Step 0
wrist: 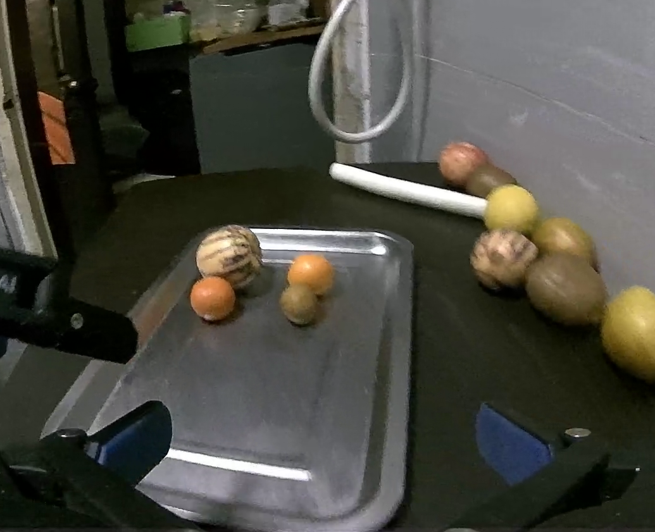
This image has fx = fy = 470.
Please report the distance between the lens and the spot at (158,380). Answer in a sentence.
I'd say 29.2 centimetres.
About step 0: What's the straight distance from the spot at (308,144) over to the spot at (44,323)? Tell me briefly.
119.9 centimetres
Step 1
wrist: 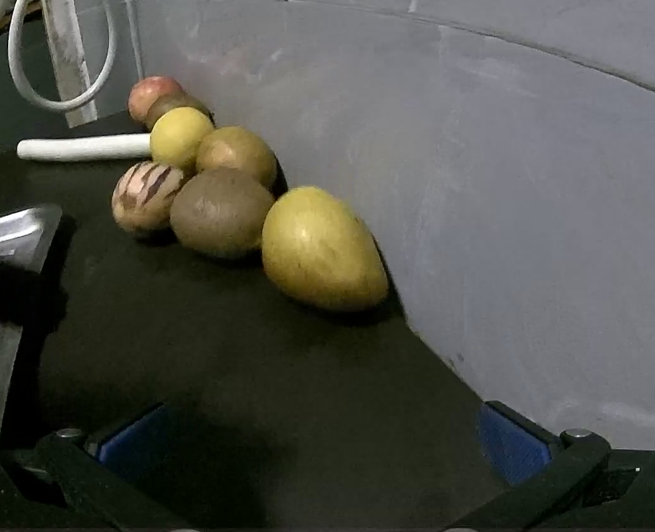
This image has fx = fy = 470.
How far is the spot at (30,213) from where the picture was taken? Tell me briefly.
Estimated at 31.7 centimetres.
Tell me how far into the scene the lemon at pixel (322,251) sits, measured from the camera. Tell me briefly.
Close to 21.1 centimetres.
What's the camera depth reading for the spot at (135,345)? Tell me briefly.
Maybe 22.6 centimetres.
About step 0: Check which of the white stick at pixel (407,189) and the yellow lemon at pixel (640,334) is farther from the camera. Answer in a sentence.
The farther one is the white stick.
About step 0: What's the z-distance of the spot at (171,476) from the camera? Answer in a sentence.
The camera is 22.6 centimetres from the spot at (171,476).
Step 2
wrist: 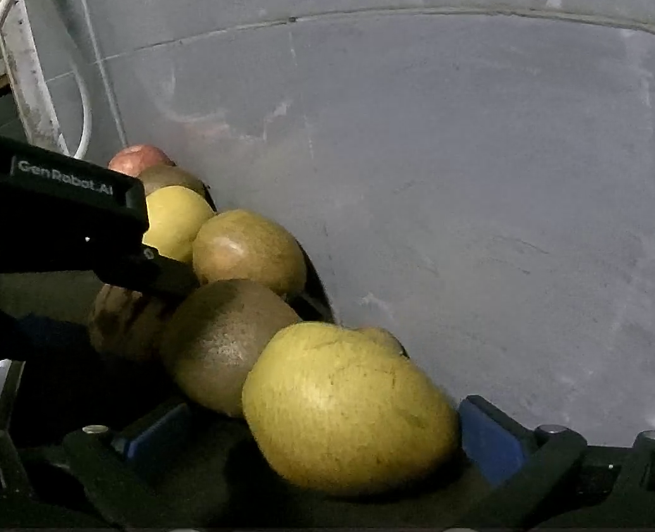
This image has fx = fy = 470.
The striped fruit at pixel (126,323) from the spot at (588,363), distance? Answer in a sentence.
I'd say 17.4 centimetres.
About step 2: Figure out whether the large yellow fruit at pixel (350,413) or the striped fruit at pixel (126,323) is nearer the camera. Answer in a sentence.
The large yellow fruit is nearer.
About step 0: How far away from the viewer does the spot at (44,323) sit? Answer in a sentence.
Its depth is about 11.0 centimetres.
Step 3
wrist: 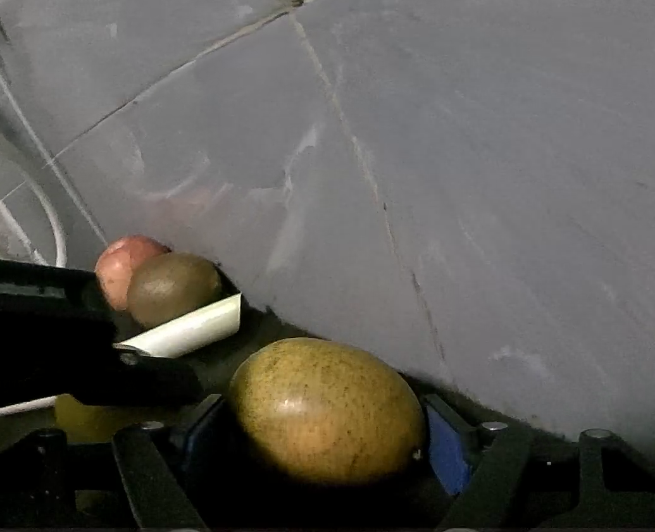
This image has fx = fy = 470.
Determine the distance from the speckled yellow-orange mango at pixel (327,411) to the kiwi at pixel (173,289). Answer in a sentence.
I'd say 17.5 centimetres.
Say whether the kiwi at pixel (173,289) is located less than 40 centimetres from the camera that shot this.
Yep.
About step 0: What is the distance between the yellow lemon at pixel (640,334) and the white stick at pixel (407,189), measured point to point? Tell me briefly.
Best guess: 31.5 centimetres.
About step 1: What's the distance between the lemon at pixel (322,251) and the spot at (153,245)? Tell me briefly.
Best guess: 14.0 centimetres.
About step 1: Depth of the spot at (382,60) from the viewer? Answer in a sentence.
It's about 18.4 centimetres away.
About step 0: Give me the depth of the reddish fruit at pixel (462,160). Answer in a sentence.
Its depth is about 54.3 centimetres.
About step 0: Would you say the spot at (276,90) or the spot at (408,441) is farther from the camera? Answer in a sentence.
The spot at (276,90) is the farther one.
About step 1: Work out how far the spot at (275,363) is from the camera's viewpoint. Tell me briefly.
21.6 centimetres or so.
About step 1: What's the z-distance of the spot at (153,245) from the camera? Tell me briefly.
Depth: 29.5 centimetres.
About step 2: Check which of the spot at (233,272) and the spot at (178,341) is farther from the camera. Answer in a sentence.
I'd go with the spot at (233,272).
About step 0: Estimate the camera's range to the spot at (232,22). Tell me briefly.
183.3 centimetres or so.
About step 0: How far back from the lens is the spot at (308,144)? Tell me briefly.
About 125.8 centimetres.
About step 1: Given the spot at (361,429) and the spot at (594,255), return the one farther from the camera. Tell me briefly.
Probably the spot at (361,429).
